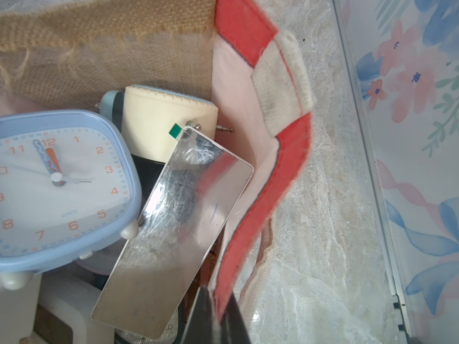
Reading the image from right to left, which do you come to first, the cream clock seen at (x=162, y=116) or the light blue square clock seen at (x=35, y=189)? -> The cream clock
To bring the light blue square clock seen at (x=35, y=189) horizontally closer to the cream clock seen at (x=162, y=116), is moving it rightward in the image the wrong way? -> No
